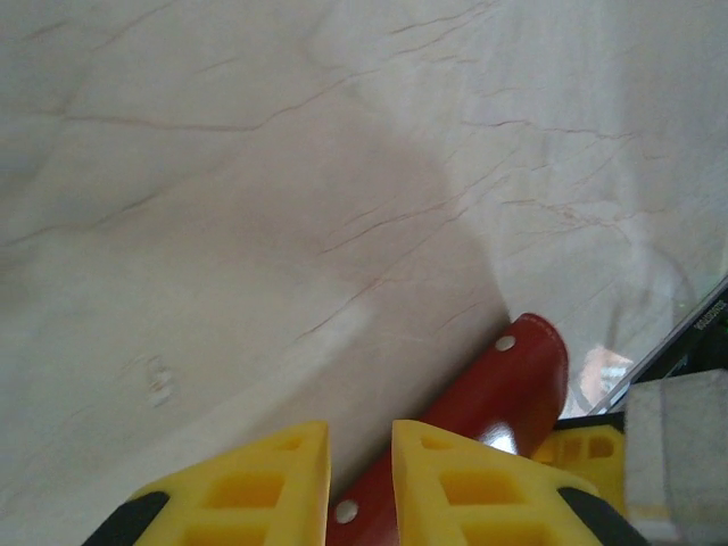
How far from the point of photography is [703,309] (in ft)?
1.08

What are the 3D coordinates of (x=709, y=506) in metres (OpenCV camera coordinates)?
(0.073, 0.048, 0.092)

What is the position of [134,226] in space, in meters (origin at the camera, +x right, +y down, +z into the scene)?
(-0.039, -0.008, 0.077)

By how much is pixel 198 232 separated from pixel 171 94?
2.4cm

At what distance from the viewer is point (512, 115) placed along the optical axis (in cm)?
12.5

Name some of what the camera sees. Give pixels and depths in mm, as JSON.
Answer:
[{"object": "card holder", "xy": [501, 387], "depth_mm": 149}, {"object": "pale marbled table", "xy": [228, 171], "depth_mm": 83}]

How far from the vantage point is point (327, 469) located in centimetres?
8.8

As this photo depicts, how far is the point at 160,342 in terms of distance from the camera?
8.7cm

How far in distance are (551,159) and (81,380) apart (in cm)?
14.2

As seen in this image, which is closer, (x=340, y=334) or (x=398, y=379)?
(x=340, y=334)

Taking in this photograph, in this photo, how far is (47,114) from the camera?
64 millimetres

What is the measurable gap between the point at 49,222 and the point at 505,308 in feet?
0.45

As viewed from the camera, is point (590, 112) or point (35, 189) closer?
point (35, 189)

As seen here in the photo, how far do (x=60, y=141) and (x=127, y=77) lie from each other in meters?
0.01

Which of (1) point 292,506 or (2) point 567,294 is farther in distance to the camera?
(2) point 567,294

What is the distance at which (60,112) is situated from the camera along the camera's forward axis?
6.5 centimetres

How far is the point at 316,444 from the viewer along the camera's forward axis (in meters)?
0.08

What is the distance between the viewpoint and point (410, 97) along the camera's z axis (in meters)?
0.10
